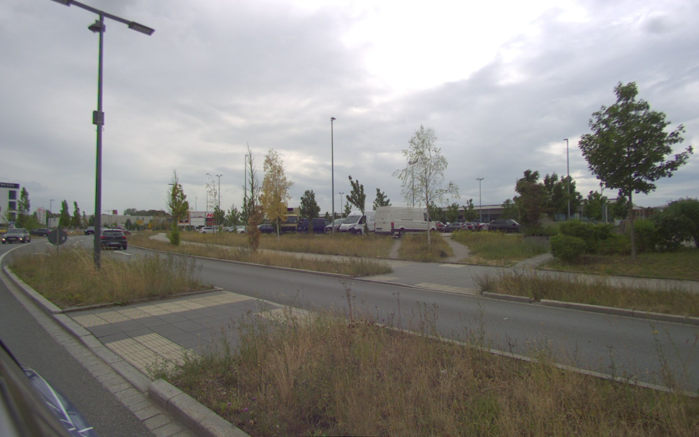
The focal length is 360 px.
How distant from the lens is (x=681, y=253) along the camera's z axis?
1398 cm

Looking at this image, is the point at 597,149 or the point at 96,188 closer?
the point at 96,188

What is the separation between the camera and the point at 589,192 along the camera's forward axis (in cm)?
5141

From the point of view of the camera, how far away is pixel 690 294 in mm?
7735

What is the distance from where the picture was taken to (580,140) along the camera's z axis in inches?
545

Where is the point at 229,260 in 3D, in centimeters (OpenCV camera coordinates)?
(-529, 195, 1674)

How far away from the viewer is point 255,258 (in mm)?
15717

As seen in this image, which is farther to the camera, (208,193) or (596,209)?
(596,209)

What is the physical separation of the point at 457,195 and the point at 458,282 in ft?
28.6

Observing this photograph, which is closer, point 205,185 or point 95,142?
point 95,142

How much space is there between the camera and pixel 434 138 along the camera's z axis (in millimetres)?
19483

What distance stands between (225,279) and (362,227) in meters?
23.0

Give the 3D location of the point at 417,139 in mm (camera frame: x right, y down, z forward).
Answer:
(3857, -3962, 19115)

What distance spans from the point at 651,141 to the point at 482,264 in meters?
7.01

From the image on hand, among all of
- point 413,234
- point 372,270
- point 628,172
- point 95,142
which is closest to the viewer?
point 95,142

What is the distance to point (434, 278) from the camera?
37.0ft

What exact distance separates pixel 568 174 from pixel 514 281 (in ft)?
127

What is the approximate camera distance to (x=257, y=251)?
17419mm

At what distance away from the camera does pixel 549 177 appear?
36586 mm

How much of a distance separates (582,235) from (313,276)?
10749 mm

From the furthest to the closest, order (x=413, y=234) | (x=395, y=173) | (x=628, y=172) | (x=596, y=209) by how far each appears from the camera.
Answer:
1. (x=596, y=209)
2. (x=413, y=234)
3. (x=395, y=173)
4. (x=628, y=172)

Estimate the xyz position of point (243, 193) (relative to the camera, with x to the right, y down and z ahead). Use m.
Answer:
(-4.86, -1.11, 17.57)

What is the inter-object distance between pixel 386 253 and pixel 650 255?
36.2ft
